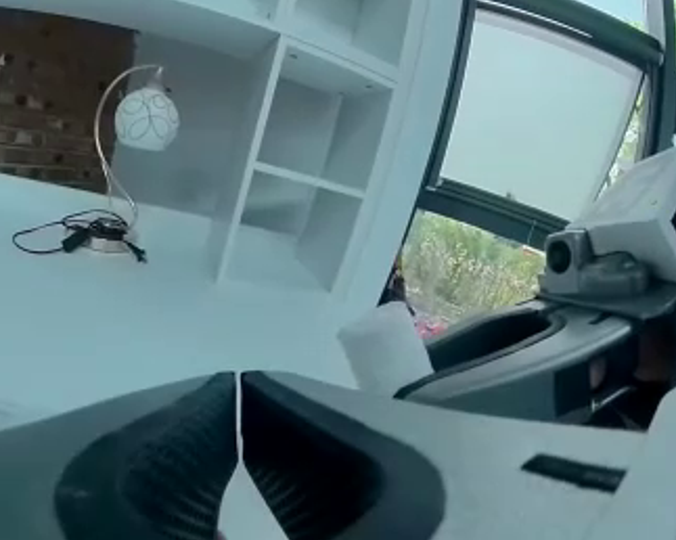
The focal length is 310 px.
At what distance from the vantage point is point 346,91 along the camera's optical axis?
2.403 ft

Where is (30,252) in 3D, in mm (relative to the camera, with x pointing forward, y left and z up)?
(394, 542, 12)

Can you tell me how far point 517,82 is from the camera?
1134 mm

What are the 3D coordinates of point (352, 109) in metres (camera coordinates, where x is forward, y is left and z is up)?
(0.777, -0.055, 0.410)

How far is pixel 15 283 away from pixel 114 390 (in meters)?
0.263

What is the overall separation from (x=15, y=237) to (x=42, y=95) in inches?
24.00

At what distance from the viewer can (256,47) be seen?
22.45 inches

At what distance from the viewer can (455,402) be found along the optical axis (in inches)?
4.96

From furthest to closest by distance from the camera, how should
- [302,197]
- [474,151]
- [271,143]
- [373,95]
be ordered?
[474,151] → [302,197] → [271,143] → [373,95]

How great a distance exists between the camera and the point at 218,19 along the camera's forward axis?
45.3cm

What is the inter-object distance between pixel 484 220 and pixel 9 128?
5.424ft

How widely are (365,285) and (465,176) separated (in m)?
0.596

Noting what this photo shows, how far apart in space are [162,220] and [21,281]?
16.00 inches

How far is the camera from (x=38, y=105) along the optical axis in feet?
1.994

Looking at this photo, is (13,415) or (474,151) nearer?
(13,415)

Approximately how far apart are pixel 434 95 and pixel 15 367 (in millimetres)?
1106

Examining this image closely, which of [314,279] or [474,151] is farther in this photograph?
[474,151]

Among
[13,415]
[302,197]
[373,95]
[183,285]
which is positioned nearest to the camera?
[13,415]

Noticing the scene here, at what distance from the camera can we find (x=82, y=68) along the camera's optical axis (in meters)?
0.697

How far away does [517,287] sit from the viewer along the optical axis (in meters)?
1.336

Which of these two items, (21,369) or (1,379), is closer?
(1,379)

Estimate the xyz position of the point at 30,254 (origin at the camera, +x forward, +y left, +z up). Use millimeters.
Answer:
(389, 534, 8)

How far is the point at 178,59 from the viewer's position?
891 mm
